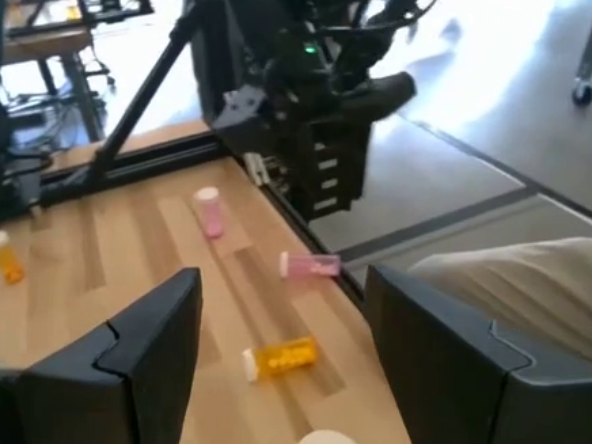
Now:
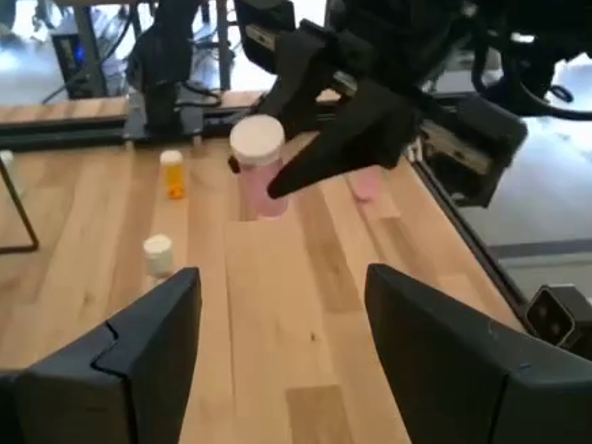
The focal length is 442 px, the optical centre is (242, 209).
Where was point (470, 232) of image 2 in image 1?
[319, 246]
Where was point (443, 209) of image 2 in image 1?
[293, 228]
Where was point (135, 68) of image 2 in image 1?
out of view
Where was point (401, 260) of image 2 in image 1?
[254, 290]
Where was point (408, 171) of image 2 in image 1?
[256, 196]
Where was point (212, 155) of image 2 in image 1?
[55, 223]
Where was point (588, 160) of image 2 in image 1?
[442, 141]
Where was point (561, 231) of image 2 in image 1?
[433, 208]
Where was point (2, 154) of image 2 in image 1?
out of view
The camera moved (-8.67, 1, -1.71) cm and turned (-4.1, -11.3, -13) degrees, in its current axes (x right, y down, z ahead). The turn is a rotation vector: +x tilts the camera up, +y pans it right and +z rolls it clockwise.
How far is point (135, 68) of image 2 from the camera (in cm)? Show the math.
Match in image 1: out of view, so can't triangulate
Depth by eye ≈ 65.1 cm
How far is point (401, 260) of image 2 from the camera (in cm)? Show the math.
Match in image 1: (254, 290)
Lens distortion: small
Corrected for the turn = (254, 290) rotated by (4.1, 11.3, 13) degrees = (326, 270)
Disparity in x = 326 − 401 = -75 px
Pixels from centre = 326 − 242 = 84 px
Depth = (focal length × move right − pixels from centre × move ahead) ÷ disparity = (442 × (-8.67) − 84 × (-1.71)) ÷ (-75) = (-3832.14 − (-143.64)) ÷ (-75) = -3688.5 ÷ (-75) = 49.2 cm
